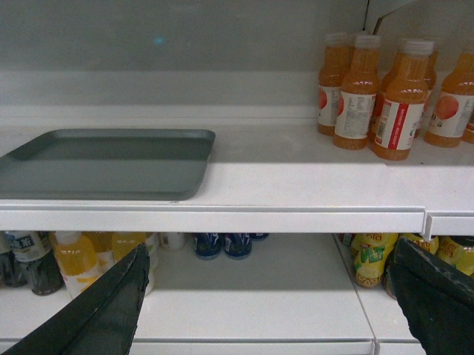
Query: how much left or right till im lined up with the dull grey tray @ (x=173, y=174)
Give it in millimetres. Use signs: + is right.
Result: -122
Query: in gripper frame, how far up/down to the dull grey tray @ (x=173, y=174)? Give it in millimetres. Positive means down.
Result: 151
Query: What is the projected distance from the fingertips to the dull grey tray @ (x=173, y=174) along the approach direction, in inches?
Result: 13.1
